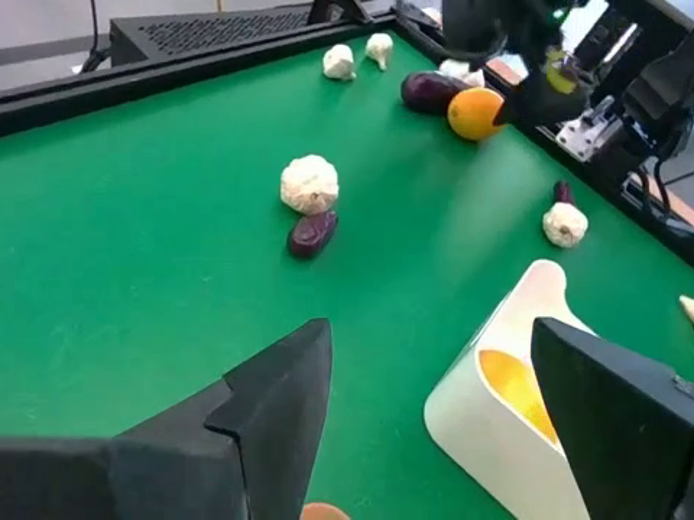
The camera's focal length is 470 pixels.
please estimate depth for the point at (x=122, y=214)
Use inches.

12.8

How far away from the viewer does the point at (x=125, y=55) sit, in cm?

92.7

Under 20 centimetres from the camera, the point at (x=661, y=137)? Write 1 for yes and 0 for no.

0

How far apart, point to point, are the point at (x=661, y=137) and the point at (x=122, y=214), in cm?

58.9

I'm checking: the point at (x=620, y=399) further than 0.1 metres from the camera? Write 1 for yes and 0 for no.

0

